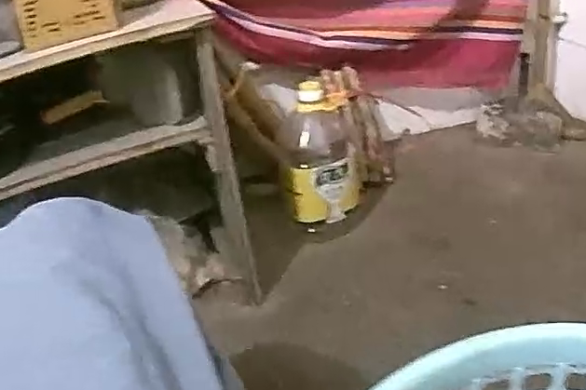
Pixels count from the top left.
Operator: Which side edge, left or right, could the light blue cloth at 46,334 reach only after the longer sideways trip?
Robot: right
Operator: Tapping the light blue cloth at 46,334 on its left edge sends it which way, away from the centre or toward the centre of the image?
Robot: toward the centre
